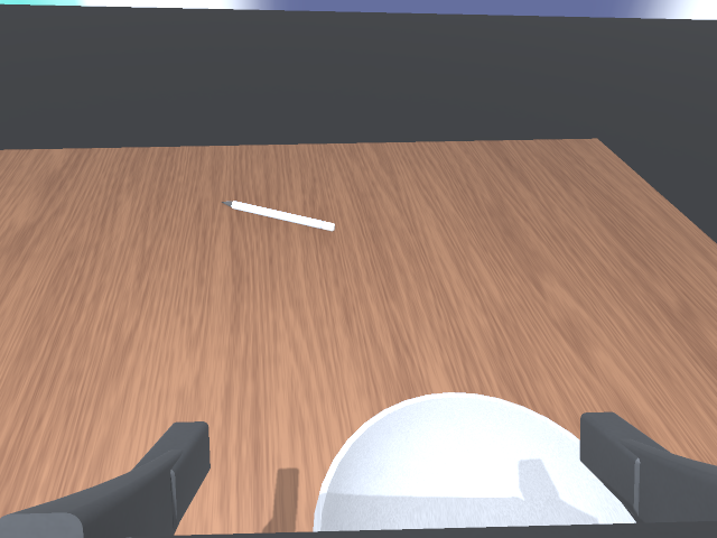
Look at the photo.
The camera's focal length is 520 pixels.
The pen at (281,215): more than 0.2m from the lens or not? Yes
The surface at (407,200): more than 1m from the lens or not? No
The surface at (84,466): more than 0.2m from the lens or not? Yes
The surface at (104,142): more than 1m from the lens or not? Yes
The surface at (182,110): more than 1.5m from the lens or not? Yes
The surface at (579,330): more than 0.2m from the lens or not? Yes
